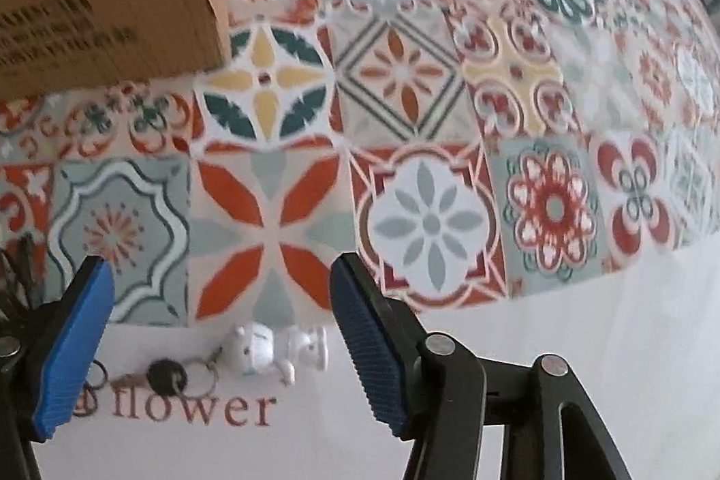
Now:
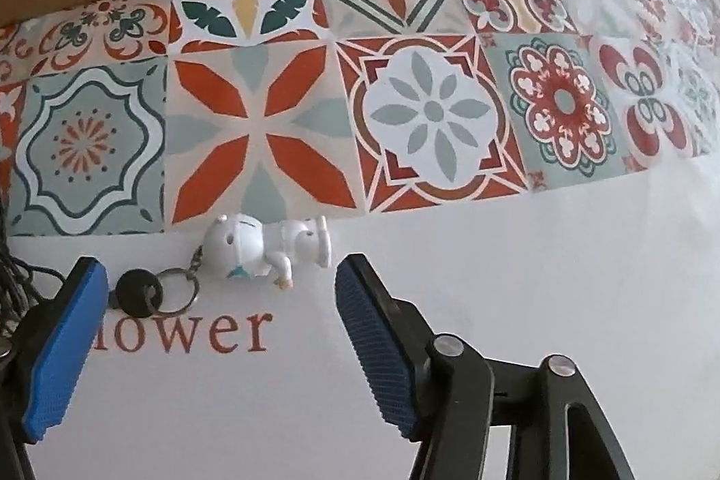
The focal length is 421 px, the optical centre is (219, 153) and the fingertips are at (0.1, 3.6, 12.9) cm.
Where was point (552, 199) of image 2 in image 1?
[527, 304]
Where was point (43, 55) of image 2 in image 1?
[70, 138]
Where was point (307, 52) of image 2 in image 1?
[322, 161]
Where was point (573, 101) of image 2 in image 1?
[563, 208]
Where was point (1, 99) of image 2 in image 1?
[29, 179]
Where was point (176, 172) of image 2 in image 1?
[198, 274]
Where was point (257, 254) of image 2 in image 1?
[268, 360]
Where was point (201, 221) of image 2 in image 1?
[220, 321]
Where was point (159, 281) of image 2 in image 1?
[184, 369]
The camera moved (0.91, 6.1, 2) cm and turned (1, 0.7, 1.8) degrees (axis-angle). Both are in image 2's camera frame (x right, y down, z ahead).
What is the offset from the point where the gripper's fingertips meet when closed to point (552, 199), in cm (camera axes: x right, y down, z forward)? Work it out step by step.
Same point in image 1: (527, 304)
Lens distortion: too large to triangulate
Depth ≈ 16.2 cm
Right of the camera ≈ 16.8 cm
Down from the camera ≈ 2.3 cm
From the fingertips = (right, down, depth) - fingertips = (16.8, 2.3, 16.2) - (0.1, 3.6, 12.9) = (16.7, -1.3, 3.3) cm
Would the fingertips close on that exact spot? no
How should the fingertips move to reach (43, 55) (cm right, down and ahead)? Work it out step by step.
Same point in image 1: (70, 138)
Lens distortion: too large to triangulate
Depth ≈ 24.8 cm
Right of the camera ≈ -11.3 cm
Down from the camera ≈ -6.3 cm
From the fingertips = (right, down, depth) - fingertips = (-11.3, -6.3, 24.8) - (0.1, 3.6, 12.9) = (-11.4, -9.9, 11.9) cm
Would the fingertips close on that exact spot? no
